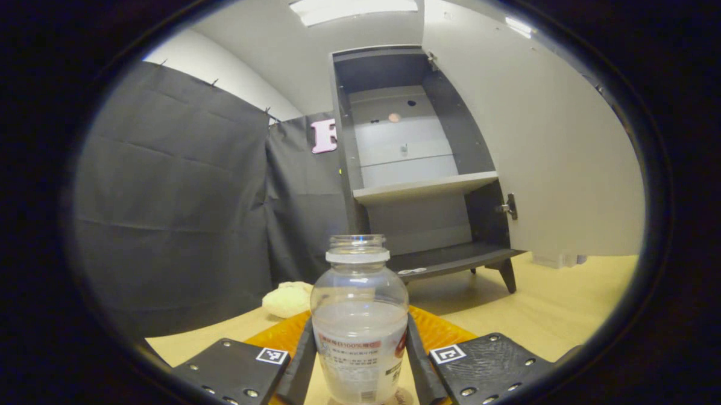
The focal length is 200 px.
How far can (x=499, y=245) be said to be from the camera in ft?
1.28

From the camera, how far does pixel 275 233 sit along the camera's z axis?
1.07 metres

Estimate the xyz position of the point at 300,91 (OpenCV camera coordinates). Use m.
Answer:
(-0.894, -1.953, 2.394)

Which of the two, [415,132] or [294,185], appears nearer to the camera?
[415,132]

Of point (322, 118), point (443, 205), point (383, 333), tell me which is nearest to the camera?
point (383, 333)

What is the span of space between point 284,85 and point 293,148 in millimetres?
1885

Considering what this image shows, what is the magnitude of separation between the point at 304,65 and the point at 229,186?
2.19 metres

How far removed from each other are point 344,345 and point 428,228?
617 millimetres

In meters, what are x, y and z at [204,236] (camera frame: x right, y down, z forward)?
(-0.745, 0.180, 0.684)

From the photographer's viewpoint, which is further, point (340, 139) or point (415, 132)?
point (415, 132)

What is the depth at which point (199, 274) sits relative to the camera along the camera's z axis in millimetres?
593

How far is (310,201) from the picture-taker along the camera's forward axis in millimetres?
1090

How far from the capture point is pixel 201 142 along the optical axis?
2.459 ft

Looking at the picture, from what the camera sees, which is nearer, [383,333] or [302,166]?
[383,333]

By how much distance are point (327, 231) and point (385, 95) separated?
84.4cm

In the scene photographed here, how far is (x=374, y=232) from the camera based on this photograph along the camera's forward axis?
0.67 meters

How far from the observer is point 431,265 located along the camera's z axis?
1.290 ft

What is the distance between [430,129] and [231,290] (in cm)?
125.6

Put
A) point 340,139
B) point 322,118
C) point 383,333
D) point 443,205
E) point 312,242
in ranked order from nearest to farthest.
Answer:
point 383,333
point 340,139
point 443,205
point 312,242
point 322,118

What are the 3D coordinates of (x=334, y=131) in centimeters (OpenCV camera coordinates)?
(-19.0, -60.2, 133.7)

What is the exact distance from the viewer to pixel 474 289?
44.1 centimetres

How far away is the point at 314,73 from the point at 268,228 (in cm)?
243.8

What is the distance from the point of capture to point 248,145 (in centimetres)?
111.2
